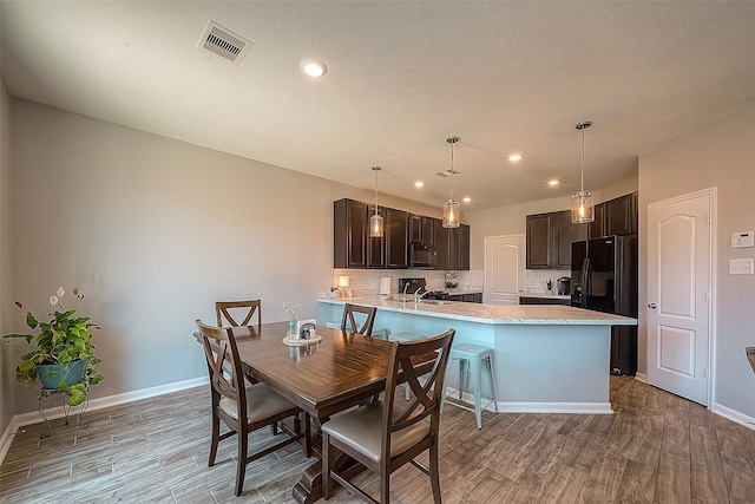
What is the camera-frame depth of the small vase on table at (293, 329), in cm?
247.5
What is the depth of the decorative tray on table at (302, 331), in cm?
242.6
